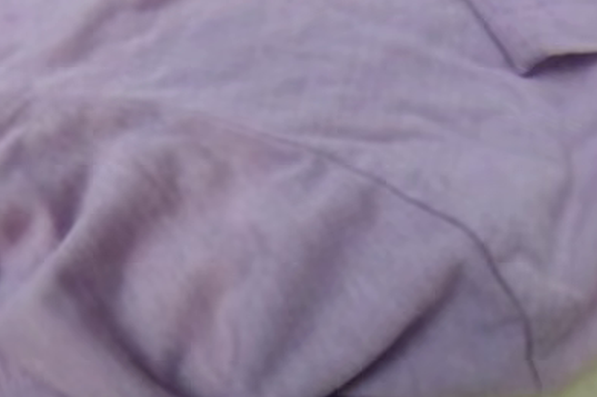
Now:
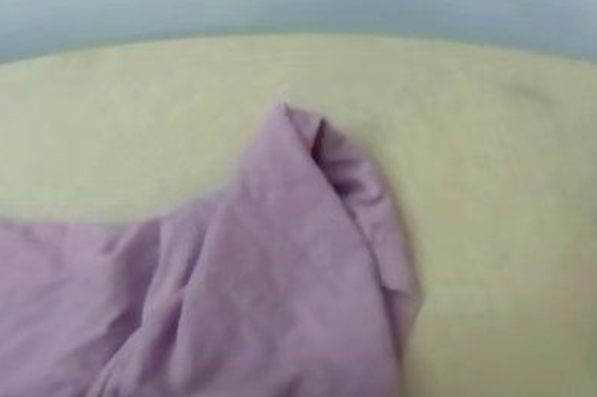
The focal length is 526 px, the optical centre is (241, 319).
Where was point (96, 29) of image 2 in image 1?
out of view
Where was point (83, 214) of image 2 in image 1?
out of view
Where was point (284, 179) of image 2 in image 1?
out of view
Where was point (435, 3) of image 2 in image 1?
out of view
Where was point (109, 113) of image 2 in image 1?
out of view
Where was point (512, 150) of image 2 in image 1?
out of view
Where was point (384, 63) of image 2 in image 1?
out of view
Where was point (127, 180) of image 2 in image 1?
out of view
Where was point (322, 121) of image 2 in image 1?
out of view
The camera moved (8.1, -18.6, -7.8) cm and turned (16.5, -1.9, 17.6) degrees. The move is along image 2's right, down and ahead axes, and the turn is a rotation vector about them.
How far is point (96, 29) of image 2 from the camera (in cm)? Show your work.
Match in image 1: out of view, so can't triangulate
Estimated depth ≈ 35.9 cm
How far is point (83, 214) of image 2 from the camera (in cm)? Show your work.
Match in image 1: out of view, so can't triangulate
Estimated depth ≈ 29.0 cm
